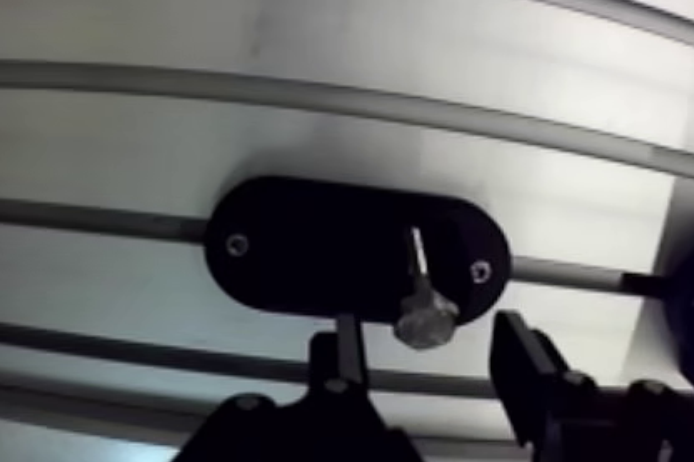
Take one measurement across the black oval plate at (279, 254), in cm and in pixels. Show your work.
True size ≈ 10.4 cm
Edge pixels: (204, 236), (511, 268)
Size in the image = √((511 − 204)² + (268 − 236)²) = 309 px
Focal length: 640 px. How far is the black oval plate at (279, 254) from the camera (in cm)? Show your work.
Distance from the camera = focal length × true size / size in the image = 640 × 10.4 / 309 = 21.5 cm
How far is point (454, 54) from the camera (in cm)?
19.8
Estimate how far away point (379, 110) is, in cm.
20.9
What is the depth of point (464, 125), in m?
0.212
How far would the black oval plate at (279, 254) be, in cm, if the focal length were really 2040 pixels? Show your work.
Distance from the camera = focal length × true size / size in the image = 2040 × 10.4 / 309 = 68.7 cm
